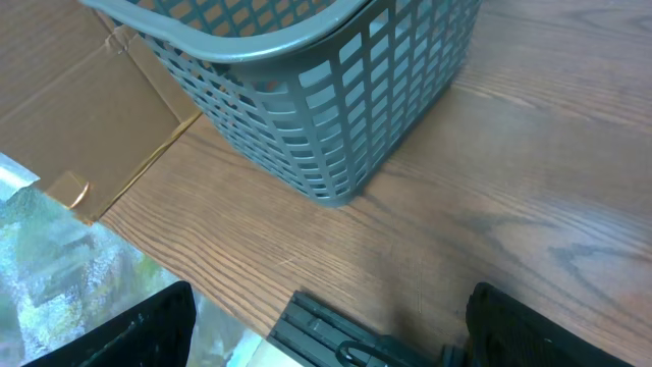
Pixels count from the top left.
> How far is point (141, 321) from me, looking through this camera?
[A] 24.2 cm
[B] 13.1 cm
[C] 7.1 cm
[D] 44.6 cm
C
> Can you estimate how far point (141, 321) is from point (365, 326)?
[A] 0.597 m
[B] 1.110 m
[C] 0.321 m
C
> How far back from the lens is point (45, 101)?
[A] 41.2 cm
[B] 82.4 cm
A
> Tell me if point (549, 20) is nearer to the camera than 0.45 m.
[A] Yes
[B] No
B
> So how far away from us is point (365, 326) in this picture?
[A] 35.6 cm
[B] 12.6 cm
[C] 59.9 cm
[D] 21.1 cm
A
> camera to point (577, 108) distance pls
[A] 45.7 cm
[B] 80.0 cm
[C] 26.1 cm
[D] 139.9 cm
A
